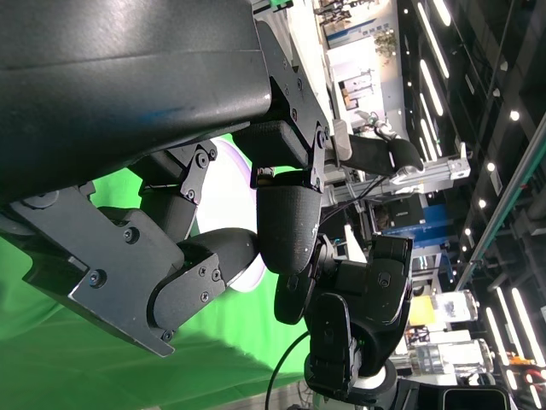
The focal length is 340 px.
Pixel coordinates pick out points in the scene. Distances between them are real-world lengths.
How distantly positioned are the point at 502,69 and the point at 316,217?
5.030 m

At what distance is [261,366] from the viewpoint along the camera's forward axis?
483 millimetres

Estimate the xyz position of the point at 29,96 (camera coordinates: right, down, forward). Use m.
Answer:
(-0.047, -0.020, 0.062)

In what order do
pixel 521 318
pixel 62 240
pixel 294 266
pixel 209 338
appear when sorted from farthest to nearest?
pixel 521 318
pixel 209 338
pixel 294 266
pixel 62 240

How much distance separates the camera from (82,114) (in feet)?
0.223

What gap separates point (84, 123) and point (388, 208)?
3174 millimetres

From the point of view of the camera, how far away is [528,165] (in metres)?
3.984

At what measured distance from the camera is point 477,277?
17.499 ft

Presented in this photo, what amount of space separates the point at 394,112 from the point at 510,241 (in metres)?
2.642

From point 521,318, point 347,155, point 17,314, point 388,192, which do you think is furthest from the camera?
point 521,318

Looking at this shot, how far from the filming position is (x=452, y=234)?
17.344 feet

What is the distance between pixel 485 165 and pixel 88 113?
5.713m

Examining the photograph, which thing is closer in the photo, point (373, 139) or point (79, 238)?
point (79, 238)

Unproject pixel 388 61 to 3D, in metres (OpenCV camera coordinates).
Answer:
(1.653, -2.162, 5.015)

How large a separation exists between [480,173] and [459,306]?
4.482 m

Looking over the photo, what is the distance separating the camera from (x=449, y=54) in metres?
4.815

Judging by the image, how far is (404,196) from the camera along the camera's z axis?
2.918 m

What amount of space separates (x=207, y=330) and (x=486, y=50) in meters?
5.271

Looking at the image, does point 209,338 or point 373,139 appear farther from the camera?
point 373,139

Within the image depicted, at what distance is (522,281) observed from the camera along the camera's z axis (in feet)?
15.556

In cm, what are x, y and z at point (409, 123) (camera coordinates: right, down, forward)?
(209.2, -131.9, 536.2)

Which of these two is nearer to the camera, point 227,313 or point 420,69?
point 227,313

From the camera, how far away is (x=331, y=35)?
485.4 centimetres
